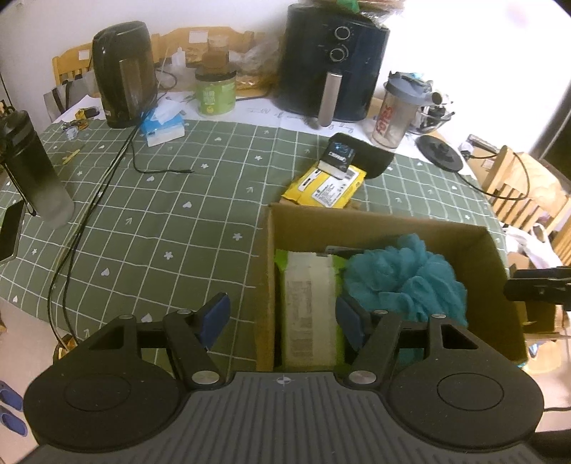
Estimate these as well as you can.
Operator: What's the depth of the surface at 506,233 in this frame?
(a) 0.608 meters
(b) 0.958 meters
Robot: (a)
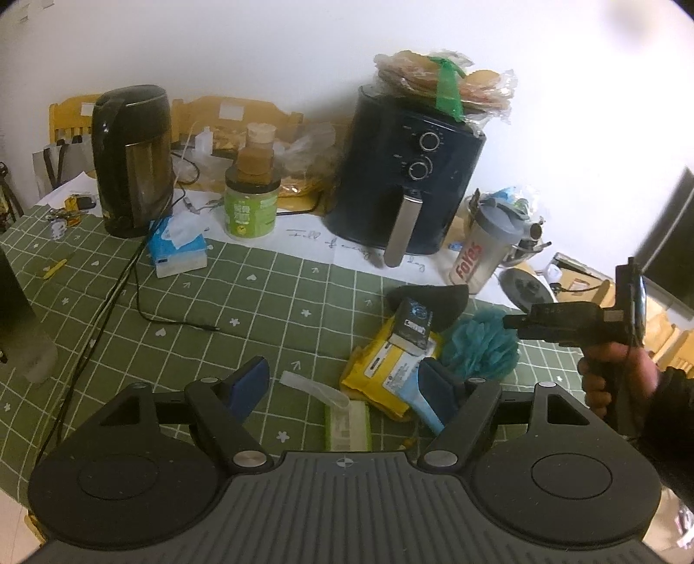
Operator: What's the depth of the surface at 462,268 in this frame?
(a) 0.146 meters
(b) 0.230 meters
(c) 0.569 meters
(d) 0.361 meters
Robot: (c)
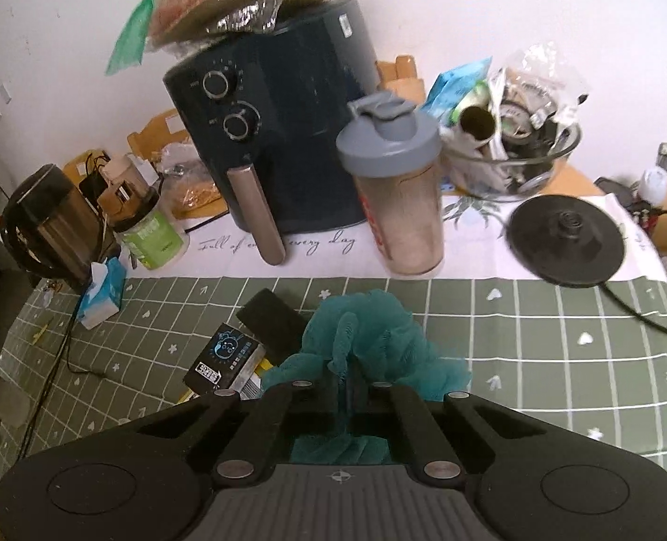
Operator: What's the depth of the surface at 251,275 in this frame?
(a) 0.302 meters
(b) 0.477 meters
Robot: (b)
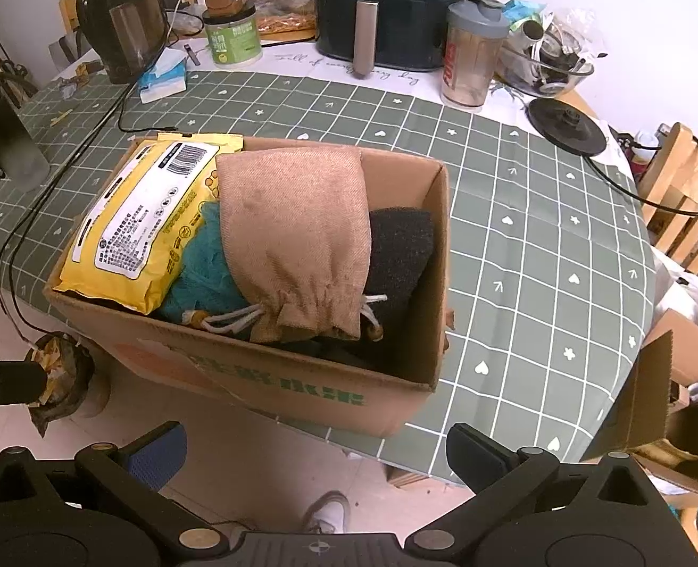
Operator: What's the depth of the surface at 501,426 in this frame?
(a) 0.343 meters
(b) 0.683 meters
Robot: (a)
